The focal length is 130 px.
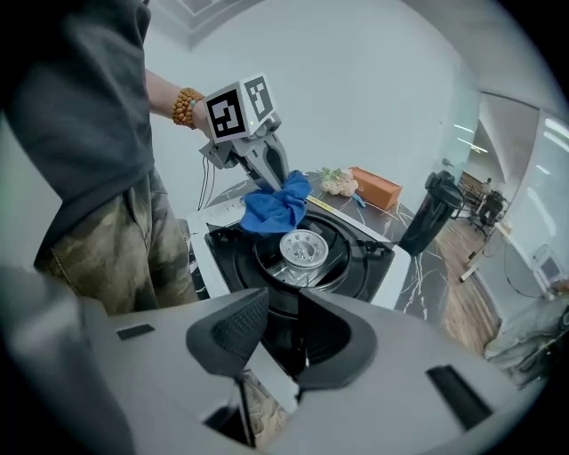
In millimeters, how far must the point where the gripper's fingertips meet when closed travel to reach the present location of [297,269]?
55

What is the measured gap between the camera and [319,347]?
7.6 cm

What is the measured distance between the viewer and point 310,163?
2.547ft

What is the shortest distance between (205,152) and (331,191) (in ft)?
1.402

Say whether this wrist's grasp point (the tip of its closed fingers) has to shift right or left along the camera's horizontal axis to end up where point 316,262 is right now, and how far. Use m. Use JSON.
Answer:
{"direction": "right", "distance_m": 0.045}

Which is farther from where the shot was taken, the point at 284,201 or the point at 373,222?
the point at 373,222

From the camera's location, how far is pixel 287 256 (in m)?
0.169

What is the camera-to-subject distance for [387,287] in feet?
0.444

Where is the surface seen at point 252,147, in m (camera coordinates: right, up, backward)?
(-0.049, 0.112, -0.174)

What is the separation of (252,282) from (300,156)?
773 millimetres

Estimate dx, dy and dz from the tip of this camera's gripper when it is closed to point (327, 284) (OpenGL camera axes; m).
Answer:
(0.052, -0.012, -0.029)

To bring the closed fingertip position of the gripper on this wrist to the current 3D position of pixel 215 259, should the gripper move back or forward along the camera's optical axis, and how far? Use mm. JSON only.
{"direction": "forward", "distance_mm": 51}

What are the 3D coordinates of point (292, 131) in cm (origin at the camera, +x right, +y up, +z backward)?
(4.0, 52.7, -66.2)

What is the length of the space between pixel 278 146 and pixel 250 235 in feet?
0.552

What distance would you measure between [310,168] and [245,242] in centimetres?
75.0

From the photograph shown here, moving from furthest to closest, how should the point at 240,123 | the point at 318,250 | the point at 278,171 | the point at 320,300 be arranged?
the point at 278,171
the point at 318,250
the point at 240,123
the point at 320,300

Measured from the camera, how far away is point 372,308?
66mm

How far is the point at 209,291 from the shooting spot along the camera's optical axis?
12.5cm

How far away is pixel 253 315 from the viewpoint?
3.24 inches

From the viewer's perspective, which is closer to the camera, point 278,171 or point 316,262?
point 316,262

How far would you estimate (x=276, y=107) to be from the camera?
0.546ft

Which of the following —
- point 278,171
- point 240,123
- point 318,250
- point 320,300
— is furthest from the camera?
point 278,171

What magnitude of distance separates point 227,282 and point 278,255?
72mm

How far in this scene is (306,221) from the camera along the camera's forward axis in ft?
0.735

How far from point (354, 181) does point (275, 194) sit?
414 mm

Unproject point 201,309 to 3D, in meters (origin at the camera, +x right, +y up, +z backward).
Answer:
(-0.049, -0.049, -0.063)

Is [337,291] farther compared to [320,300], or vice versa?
[337,291]
